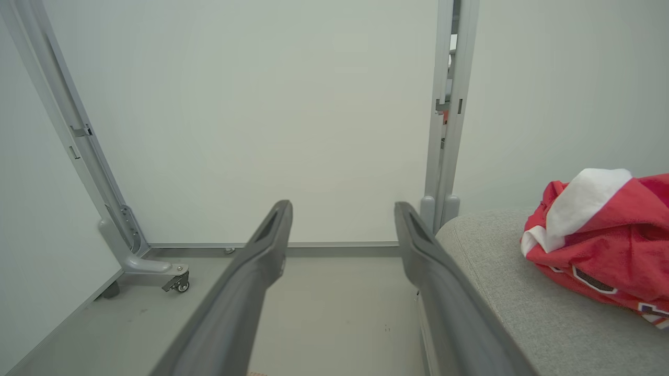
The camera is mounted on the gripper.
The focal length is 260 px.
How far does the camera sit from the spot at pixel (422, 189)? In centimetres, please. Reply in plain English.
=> The depth of the spot at pixel (422, 189) is 69.6cm.
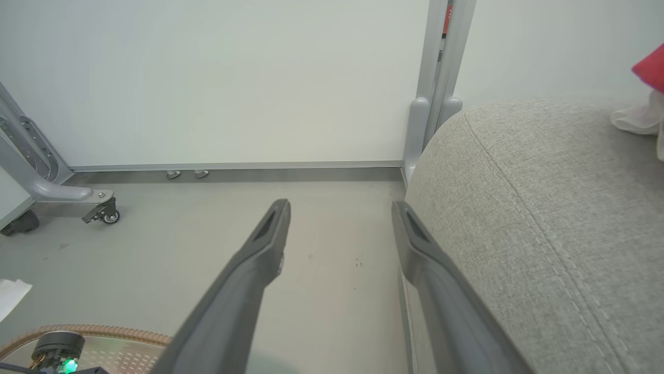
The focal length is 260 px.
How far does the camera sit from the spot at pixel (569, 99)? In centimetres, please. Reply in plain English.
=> The depth of the spot at pixel (569, 99) is 22.0cm.
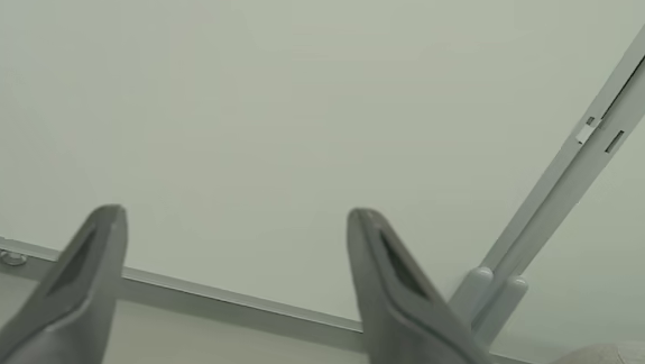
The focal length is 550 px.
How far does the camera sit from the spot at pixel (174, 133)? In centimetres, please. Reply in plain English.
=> The depth of the spot at pixel (174, 133) is 64.8cm.
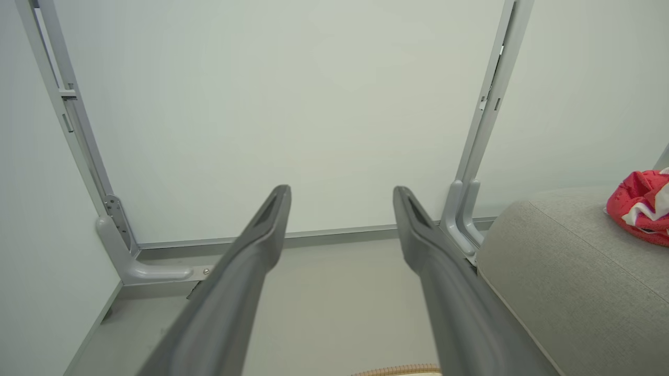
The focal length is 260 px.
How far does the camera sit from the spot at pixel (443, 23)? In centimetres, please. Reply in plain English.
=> The depth of the spot at pixel (443, 23) is 56.8cm.
